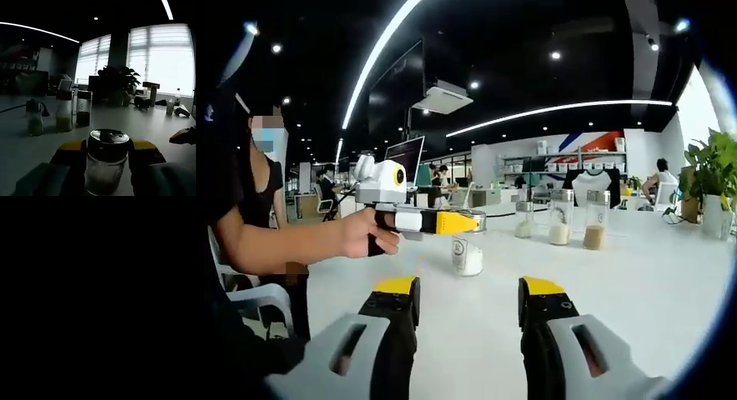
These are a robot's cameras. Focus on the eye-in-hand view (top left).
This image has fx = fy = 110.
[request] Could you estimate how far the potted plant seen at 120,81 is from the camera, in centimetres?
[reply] 88.5 centimetres or so.
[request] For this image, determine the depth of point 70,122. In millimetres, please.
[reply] Around 312 millimetres.
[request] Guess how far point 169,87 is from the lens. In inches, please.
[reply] Maybe 73.5 inches.
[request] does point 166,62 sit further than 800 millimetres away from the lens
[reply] yes
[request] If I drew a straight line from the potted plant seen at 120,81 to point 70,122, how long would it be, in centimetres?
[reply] It comes to 67.1 centimetres.
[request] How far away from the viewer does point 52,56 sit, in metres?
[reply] Roughly 4.639 metres from the viewpoint.
